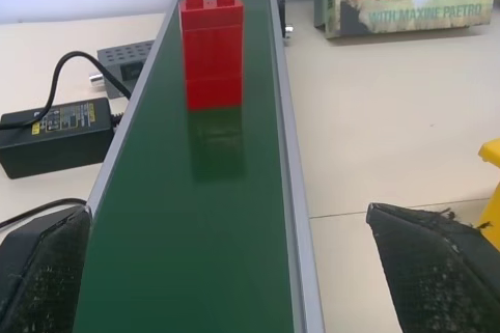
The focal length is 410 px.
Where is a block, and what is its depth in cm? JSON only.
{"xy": [212, 21], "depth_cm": 20.4}
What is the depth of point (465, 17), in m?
0.440
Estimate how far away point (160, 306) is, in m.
0.139
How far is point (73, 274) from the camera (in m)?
0.086
